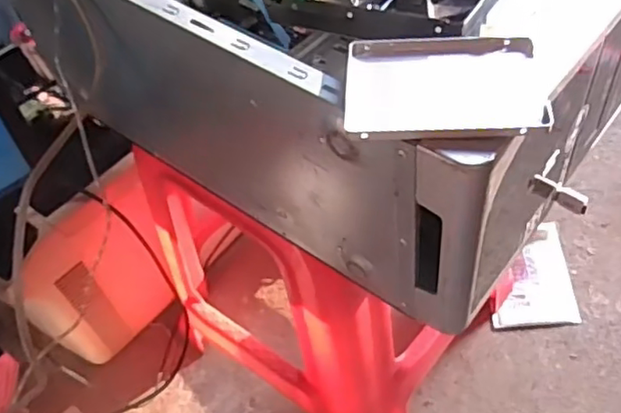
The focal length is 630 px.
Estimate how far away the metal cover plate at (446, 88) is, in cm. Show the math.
Edge pixels: (343, 96), (547, 91)
Actual size ≈ 10.7 cm
Size in the image = √((547 − 343)² + (96 − 91)²) = 204 px
Depth = focal length × actual size ÷ size in the image = 630 × 10.7 ÷ 204 = 33.0 cm
